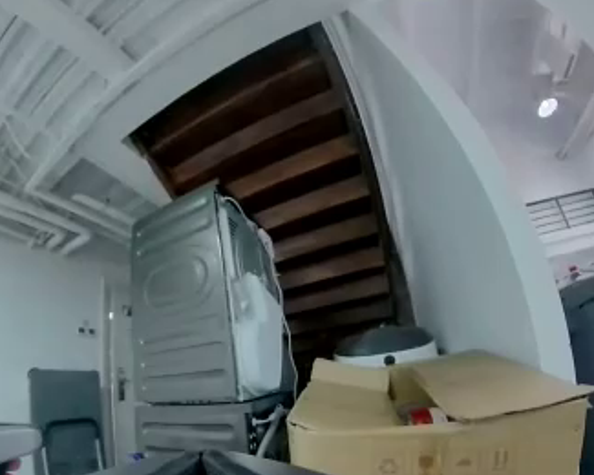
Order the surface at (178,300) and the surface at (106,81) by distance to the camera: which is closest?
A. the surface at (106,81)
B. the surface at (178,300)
B. the surface at (178,300)
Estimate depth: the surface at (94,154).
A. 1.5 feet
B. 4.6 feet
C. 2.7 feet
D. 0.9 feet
B. 4.6 feet
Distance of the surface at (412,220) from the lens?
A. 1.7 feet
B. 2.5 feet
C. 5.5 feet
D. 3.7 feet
C. 5.5 feet
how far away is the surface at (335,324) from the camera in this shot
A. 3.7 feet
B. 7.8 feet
B. 7.8 feet
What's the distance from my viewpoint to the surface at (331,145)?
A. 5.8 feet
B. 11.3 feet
A. 5.8 feet
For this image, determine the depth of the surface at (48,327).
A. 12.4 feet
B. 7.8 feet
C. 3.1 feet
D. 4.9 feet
D. 4.9 feet
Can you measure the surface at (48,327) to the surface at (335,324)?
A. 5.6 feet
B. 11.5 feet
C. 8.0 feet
C. 8.0 feet
